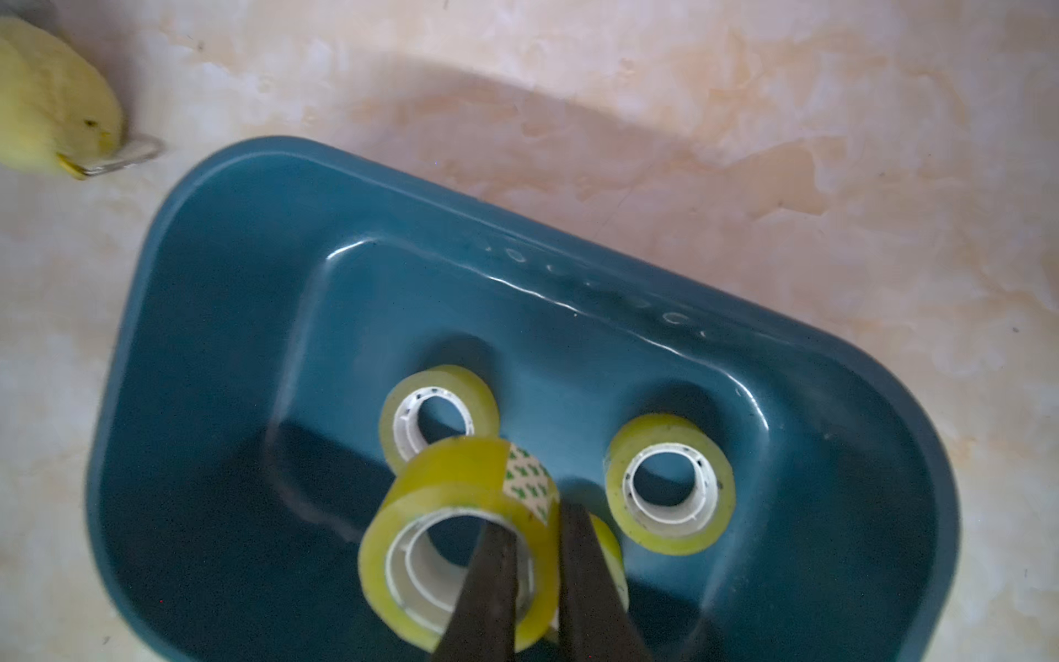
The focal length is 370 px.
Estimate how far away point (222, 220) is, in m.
0.129
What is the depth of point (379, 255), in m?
0.174
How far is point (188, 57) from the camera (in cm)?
18.8
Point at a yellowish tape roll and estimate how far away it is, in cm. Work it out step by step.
Location: (682, 529)
Opposite edges: (606, 486), (733, 482)
Apparent span = sqrt((733 - 606)**2 + (486 - 482)**2) = 127 px
True span ~ 4.9 cm
Depth = focal length * true span / apparent span = 370 * 4.9 / 127 = 14.3 cm
